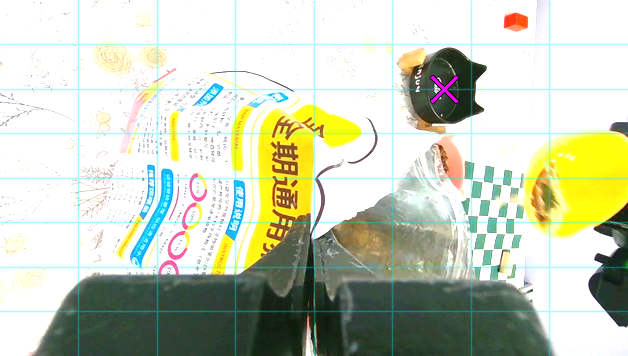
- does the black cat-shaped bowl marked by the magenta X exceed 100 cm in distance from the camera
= No
